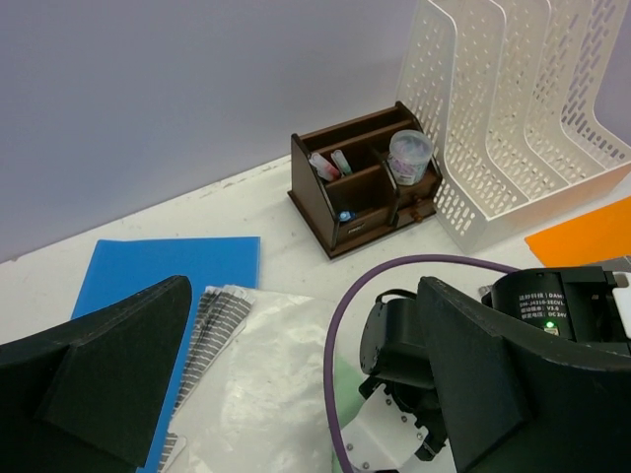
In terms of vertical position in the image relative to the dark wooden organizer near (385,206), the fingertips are further down.
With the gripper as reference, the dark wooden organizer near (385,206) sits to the right.
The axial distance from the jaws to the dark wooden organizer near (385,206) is 0.32 metres.
